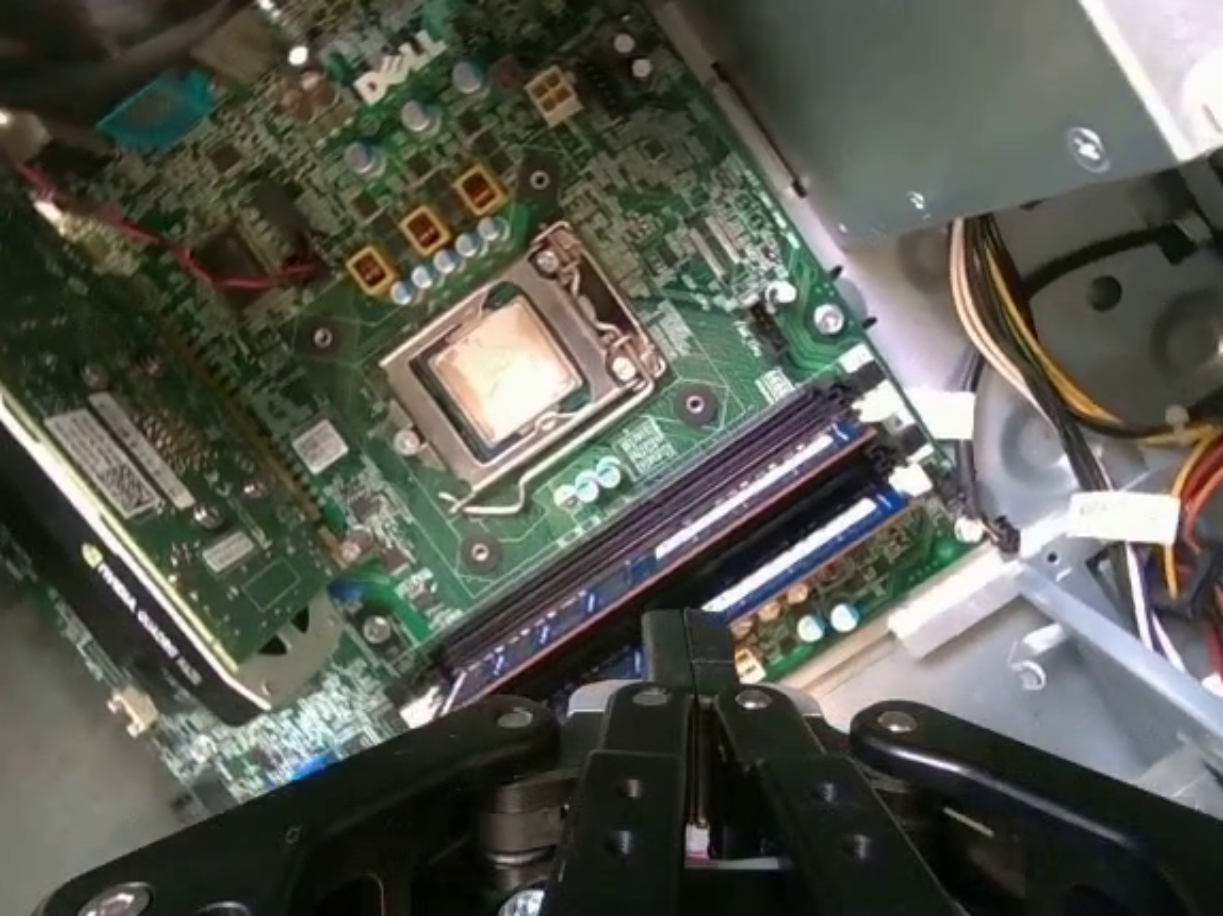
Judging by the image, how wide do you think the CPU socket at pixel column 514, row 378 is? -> The real width of the CPU socket at pixel column 514, row 378 is roughly 6.7cm.
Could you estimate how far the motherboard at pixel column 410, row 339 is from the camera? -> The range from the camera to the motherboard at pixel column 410, row 339 is 23.1cm.
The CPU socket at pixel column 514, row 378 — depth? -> The CPU socket at pixel column 514, row 378 has a depth from the camera of 23.0cm.
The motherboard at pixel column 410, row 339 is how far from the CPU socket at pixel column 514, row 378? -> In the real scene, the CPU socket at pixel column 514, row 378 and the motherboard at pixel column 410, row 339 are separated by 3.1cm, point to point.
